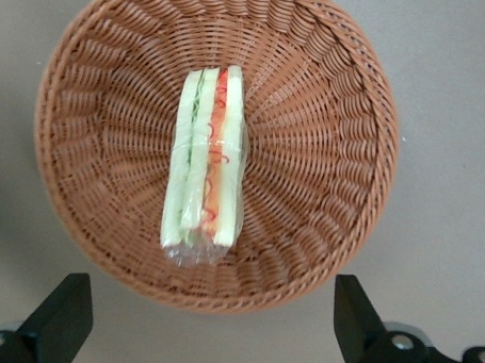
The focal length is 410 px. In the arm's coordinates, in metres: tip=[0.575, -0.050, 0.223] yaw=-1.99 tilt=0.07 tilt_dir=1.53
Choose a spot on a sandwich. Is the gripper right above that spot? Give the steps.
Sandwich: at (208, 167)
Spot straight below the gripper: (241, 183)
Error right in the image ≈ -0.023 m
Error up in the image ≈ 0.014 m
Image right, in the arm's axes = (cos(yaw), sin(yaw)) = (cos(-1.99), sin(-1.99)) = (-0.407, -0.913)
Image up, in the arm's axes = (-sin(yaw), cos(yaw)) = (0.913, -0.407)
Move = error right × image right + error up × image up = -0.023 × (-0.407, -0.913) + 0.014 × (0.913, -0.407) = (0.022, 0.015) m
Target = tip + move = (0.575, -0.050) + (0.022, 0.015) = (0.597, -0.035) m
Distance to move = √(0.022² + 0.015²) = 0.027 m
Lined up (within 0.02 m)? 0.027 ≥ 0.02, so no
